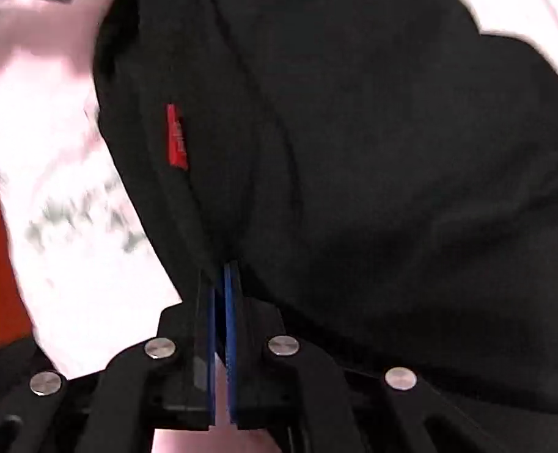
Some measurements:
The distance between the lens and the surface at (189, 438) is 0.129m.
The distance between the lens and the surface at (112, 256) is 0.148m.
The distance between the lens and the surface at (314, 200) is 0.150m.
